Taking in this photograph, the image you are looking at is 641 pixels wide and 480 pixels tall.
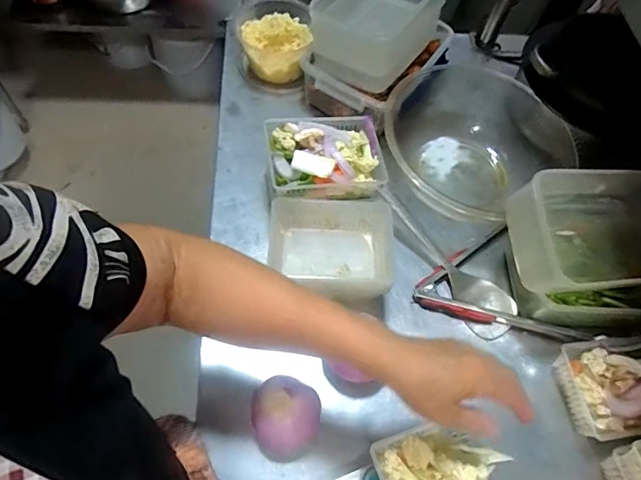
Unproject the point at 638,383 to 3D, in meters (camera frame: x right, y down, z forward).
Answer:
(0.391, 0.175, 0.559)

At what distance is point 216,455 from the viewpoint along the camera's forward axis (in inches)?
21.50

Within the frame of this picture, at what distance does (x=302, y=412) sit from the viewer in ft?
1.699

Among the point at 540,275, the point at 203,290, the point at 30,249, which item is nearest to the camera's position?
the point at 30,249

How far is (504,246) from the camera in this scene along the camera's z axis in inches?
27.95

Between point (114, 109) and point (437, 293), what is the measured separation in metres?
1.758

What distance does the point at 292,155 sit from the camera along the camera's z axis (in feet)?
2.039

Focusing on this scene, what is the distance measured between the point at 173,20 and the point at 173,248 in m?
1.442

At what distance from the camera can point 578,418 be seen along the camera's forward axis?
0.570m

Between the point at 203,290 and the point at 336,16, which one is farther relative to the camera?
the point at 336,16

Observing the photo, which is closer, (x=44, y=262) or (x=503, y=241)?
(x=44, y=262)

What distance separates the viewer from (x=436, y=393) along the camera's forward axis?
0.389 m

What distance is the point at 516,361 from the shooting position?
0.621 metres

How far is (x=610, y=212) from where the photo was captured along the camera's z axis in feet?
2.128

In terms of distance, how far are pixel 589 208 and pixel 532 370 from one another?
0.244 m

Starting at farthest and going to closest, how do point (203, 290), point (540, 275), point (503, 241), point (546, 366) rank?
point (503, 241), point (546, 366), point (540, 275), point (203, 290)

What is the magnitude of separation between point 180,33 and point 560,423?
159.1 centimetres

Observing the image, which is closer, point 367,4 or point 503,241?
point 503,241

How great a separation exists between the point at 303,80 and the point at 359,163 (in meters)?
0.262

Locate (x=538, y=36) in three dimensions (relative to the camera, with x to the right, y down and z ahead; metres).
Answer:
(0.395, -0.368, 0.830)

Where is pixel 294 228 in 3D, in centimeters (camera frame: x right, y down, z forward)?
(-3.4, -1.6, 64.6)

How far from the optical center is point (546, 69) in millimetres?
742

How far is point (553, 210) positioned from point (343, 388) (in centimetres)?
37.8
